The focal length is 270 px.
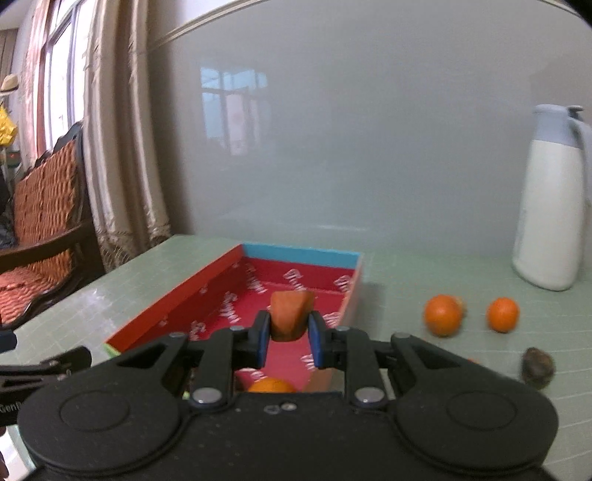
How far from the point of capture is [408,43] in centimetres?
33.4

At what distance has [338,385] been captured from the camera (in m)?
0.207

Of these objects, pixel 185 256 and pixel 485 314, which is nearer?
pixel 485 314

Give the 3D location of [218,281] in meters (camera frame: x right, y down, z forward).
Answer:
(-0.087, 0.036, 0.327)

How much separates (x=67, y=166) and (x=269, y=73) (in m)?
0.695

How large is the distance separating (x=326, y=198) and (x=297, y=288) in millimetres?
214

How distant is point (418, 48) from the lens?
0.331 metres

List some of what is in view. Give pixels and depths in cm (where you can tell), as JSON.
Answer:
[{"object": "dark round fruit", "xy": [538, 366]}, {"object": "white jug", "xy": [551, 200]}, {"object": "orange", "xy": [272, 385], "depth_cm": 17.0}]

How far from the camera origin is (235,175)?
0.568 metres

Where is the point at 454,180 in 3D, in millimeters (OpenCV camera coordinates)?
(275, -120, 394)

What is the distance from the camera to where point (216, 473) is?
0.034 meters

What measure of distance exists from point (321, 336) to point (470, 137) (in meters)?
0.440

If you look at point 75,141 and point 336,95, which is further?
point 75,141

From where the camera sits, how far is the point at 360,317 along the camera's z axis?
29.5 cm

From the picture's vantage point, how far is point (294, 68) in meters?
0.432

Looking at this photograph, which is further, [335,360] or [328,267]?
[328,267]

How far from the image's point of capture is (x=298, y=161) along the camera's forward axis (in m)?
0.500

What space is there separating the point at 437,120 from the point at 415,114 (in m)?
0.039
